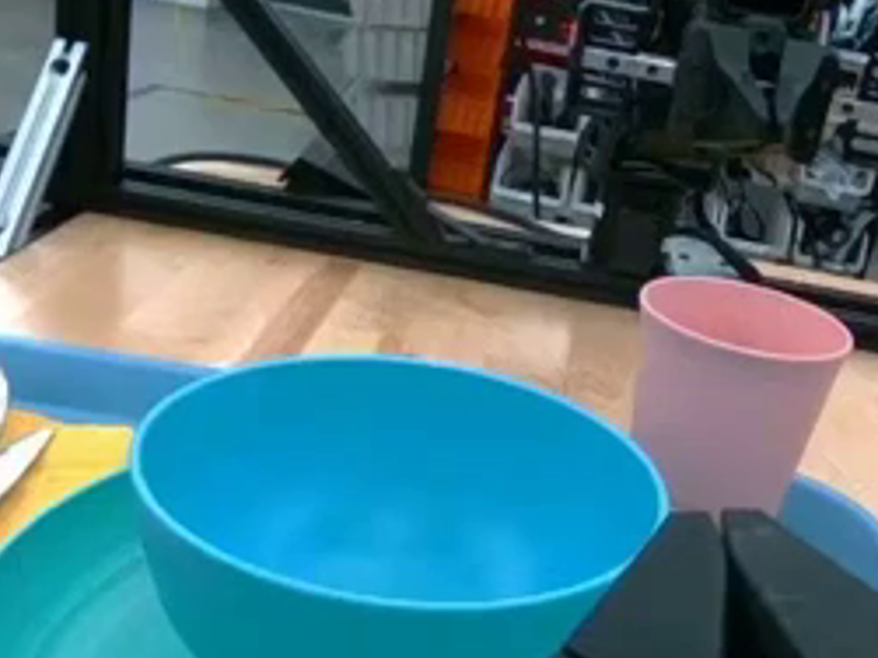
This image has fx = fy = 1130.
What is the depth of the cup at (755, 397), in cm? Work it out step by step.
Physical size ≈ 6.8 cm
Opposite edges: (638, 390), (823, 402)
Size in pixels = sqrt((823 - 638)^2 + (402 - 390)^2) = 185 px
Depth = focal length * physical size / size in pixels = 1130 * 6.8 / 185 = 41.5 cm
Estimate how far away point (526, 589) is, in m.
0.359
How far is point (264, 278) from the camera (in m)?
0.684
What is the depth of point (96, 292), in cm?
61.6
